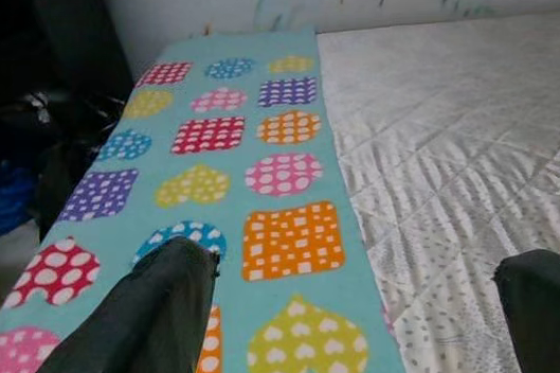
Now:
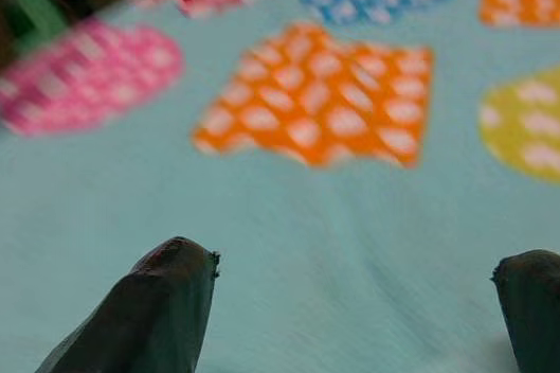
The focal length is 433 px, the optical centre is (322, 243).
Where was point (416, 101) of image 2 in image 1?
[215, 354]
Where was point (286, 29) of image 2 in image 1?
hidden
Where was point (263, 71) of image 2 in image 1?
hidden
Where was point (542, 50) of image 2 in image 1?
[275, 298]
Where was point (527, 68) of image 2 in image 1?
[268, 314]
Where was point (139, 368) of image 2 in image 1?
on the gripper
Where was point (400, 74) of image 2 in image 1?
[204, 334]
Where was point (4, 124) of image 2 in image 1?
out of view
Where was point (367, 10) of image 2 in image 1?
hidden
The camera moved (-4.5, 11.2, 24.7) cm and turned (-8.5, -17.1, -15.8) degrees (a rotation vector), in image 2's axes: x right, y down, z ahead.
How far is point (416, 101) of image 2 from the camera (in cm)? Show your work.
Same point in image 1: (215, 354)
Lens distortion: small
With the camera's turn undone = (215, 354) rotated by (8.5, 17.1, 15.8) degrees = (330, 271)
Parallax in y = 271 - 101 = 170 px
Pixels from centre = 271 - 243 = 28 px
Depth = (focal length × move down - pixels from centre × move ahead) / parallax = (433 × 11.2 - 28 × 24.7) / 170 = (4849.6 - 691.6) / 170 = 4158 / 170 = 24.5 cm
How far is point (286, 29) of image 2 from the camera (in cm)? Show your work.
Same point in image 1: hidden, so can't triangulate
Estimated depth ≈ 32.1 cm
